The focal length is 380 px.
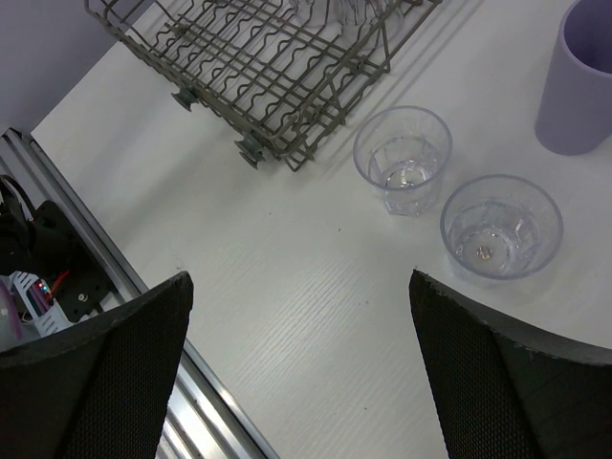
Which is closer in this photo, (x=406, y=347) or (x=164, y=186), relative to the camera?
(x=406, y=347)

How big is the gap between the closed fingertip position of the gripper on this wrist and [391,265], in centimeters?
24.7

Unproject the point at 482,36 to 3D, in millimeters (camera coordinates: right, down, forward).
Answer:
(206, -224, 428)

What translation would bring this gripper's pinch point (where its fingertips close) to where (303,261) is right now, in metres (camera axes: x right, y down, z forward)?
(0.001, 0.013, 0.259)

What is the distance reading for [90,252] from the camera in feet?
1.629

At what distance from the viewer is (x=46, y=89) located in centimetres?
65.3

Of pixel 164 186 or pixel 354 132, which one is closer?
pixel 354 132

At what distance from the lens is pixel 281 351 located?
1.262 ft

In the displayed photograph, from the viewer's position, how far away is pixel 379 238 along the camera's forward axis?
0.391 metres

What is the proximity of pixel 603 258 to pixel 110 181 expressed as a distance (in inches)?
23.23

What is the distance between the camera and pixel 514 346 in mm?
78

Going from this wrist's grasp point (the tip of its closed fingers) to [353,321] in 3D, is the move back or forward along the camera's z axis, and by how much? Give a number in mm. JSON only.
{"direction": "forward", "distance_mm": 223}

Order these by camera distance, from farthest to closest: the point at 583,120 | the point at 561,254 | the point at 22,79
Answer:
the point at 22,79
the point at 561,254
the point at 583,120

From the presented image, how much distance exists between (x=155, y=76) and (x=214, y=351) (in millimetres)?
428

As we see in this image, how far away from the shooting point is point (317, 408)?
35.7 cm

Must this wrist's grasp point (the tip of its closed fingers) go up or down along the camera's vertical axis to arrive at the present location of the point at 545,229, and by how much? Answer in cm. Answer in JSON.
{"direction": "up", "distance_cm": 2.2}

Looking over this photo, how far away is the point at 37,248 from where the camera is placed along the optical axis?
0.446m

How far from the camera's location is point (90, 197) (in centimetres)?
53.7

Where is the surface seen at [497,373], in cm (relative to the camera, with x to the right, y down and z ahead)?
(4.3, 3.2, 8.3)

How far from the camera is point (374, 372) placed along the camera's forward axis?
352 millimetres

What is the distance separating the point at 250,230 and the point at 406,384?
23.4cm

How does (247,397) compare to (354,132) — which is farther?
(354,132)

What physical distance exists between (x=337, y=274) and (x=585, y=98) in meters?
0.256

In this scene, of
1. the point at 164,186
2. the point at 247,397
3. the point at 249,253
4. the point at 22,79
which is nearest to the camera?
the point at 247,397

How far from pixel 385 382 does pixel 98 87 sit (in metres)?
0.620

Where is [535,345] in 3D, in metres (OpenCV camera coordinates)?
(0.048, 0.024, 0.077)
